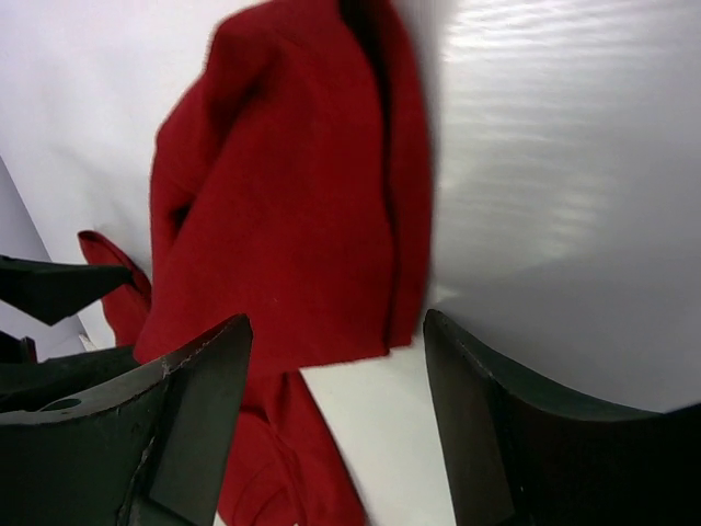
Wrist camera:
Of pixel (549, 22) and pixel (297, 347), nearest the camera position is pixel (549, 22).
The distance from the camera to pixel (606, 377) comes out to 0.115 m.
From the viewpoint of this photo, pixel (126, 242) is 0.364 m away.
